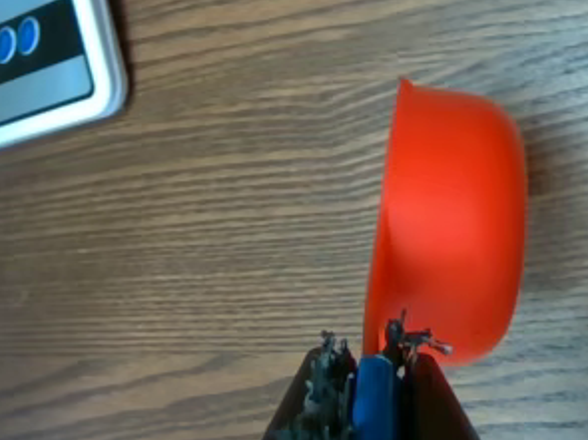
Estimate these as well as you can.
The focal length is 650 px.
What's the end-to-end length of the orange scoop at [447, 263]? 5.0 centimetres
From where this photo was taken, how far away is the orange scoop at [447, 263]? 12.0 centimetres
